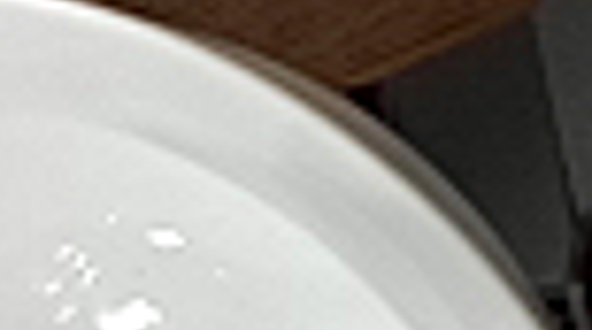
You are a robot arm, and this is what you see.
What's the camera depth reading for the white bowl at pixel (96, 295) in millimeters?

Approximately 159 mm.

If I'm looking through this camera, how far away is the spot at (572, 241) in millimeters?

Close to 447 mm.

how far between the white bowl at pixel (96, 295) and the spot at (503, 172)
Measure in millimeters.

I'd say 438 mm.

Tell me which of the spot at (503, 172) and the spot at (49, 188) is more distant from the lens.

That's the spot at (503, 172).

Guess how far the spot at (157, 88) is from the lens. Measure in millimeters.

117 mm, roughly.

Let me check the distance from the spot at (157, 88) to the spot at (526, 241). Measure in millimeters.

About 440 mm.

Is the spot at (357, 326) nearer than 180 mm to the camera or not? Return a boolean.

True

distance camera the spot at (557, 3)
Measure in millimeters.

Roughly 504 mm from the viewpoint.

